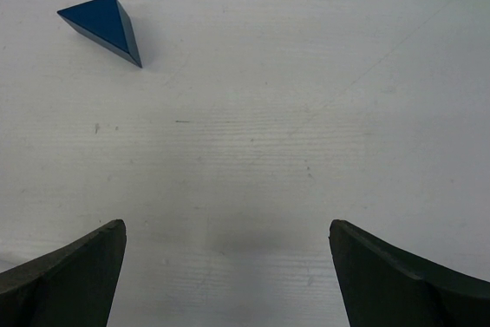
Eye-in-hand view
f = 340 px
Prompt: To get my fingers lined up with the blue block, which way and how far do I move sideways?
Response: That's 8.4 centimeters to the left.

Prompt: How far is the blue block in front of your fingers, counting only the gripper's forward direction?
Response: I'd say 13.7 centimeters.

